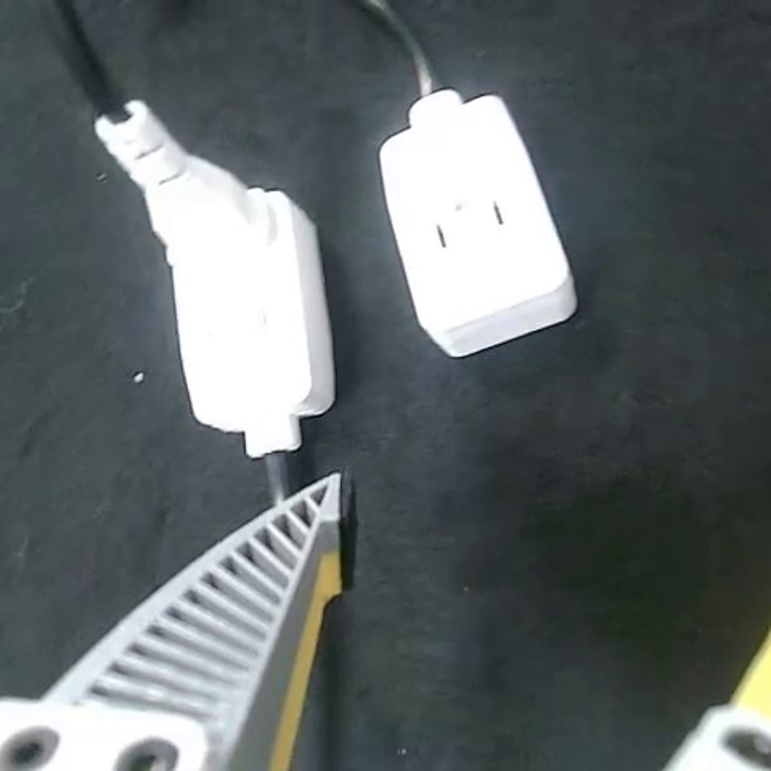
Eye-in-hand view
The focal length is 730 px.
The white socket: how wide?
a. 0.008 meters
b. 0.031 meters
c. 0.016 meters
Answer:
b. 0.031 meters
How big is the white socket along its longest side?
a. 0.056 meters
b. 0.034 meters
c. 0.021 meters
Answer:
a. 0.056 meters
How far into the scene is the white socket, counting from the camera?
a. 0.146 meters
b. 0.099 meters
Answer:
a. 0.146 meters
